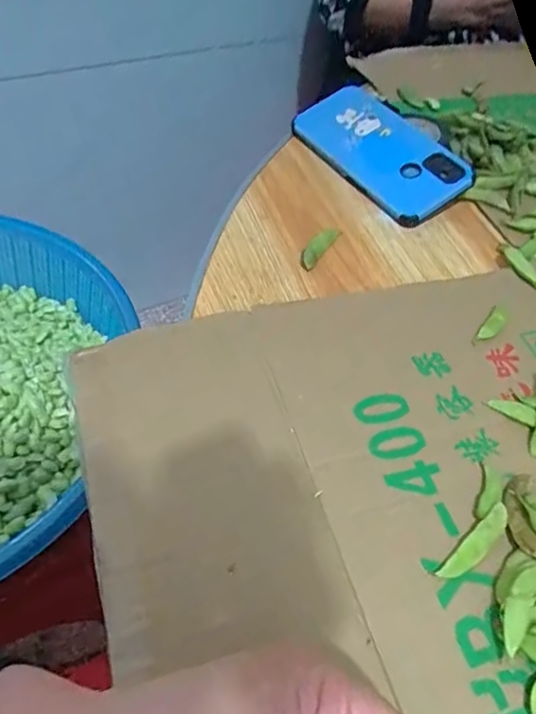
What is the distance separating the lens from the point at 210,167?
1145 millimetres

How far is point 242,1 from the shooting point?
83.9cm

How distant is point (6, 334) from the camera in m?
0.567

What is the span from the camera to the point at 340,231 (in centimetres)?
44.6

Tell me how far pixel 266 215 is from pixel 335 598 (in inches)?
11.32

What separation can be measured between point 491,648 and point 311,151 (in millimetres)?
403

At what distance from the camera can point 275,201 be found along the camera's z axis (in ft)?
1.499

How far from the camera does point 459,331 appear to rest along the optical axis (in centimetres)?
38.4

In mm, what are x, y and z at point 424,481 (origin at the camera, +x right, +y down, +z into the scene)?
(88, 70, 315)

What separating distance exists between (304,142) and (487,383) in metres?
0.277

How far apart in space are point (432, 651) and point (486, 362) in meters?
0.198

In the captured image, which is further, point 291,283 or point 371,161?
point 371,161

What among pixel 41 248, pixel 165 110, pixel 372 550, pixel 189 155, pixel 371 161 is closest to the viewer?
pixel 372 550

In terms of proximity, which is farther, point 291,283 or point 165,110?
point 165,110

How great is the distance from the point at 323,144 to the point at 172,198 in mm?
683

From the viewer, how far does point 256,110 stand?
1106 mm

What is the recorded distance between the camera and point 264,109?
1.114 meters

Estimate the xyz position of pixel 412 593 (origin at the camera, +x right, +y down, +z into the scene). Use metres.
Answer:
(0.097, 0.159, 0.380)

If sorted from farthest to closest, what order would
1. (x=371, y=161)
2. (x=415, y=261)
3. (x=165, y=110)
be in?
(x=165, y=110)
(x=371, y=161)
(x=415, y=261)

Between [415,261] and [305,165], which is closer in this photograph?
[415,261]

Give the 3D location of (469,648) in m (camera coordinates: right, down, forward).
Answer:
(0.095, 0.138, 0.267)

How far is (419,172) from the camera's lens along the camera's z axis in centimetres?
46.6

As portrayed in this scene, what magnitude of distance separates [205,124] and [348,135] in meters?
0.627
